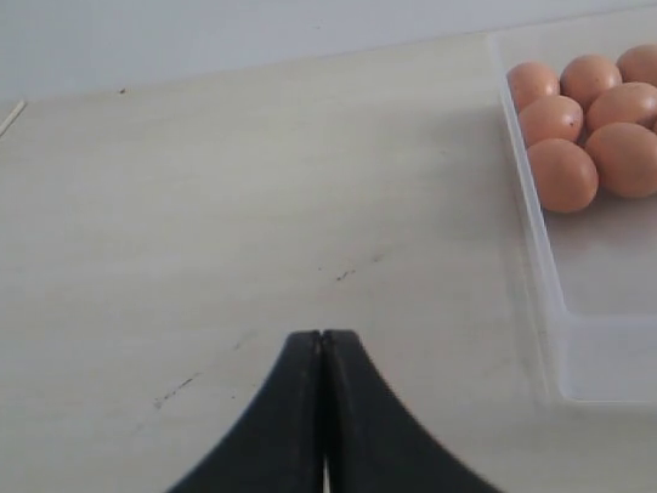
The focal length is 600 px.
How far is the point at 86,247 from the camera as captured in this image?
0.44 metres

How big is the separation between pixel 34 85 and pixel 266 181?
0.36m

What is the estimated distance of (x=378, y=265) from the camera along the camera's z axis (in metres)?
0.38

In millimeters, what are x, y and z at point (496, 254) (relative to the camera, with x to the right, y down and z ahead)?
(103, 5, 372)

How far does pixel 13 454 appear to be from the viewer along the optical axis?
0.30 m

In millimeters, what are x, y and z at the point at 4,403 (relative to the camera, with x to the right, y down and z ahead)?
(-179, 86, 334)

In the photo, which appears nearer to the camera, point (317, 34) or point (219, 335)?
point (219, 335)

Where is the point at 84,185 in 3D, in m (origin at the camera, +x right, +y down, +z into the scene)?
(-0.210, -0.053, 0.510)

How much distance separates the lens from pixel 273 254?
40.0cm

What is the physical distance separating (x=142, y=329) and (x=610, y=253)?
0.28 metres

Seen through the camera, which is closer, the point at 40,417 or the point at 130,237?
the point at 40,417

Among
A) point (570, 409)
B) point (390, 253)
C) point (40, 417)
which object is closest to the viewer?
point (570, 409)

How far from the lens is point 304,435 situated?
82mm

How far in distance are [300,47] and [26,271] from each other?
0.37 meters

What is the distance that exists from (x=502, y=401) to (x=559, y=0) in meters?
0.49

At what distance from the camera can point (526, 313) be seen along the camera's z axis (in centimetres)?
33.2

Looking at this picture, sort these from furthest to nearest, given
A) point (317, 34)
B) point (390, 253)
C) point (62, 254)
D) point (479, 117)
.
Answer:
1. point (317, 34)
2. point (479, 117)
3. point (62, 254)
4. point (390, 253)

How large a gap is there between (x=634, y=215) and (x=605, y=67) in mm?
111

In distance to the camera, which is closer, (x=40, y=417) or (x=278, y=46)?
(x=40, y=417)

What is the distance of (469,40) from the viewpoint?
62.1cm

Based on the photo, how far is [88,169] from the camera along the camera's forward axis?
530 millimetres

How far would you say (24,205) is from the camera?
19.61 inches

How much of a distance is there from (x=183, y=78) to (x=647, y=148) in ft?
1.57
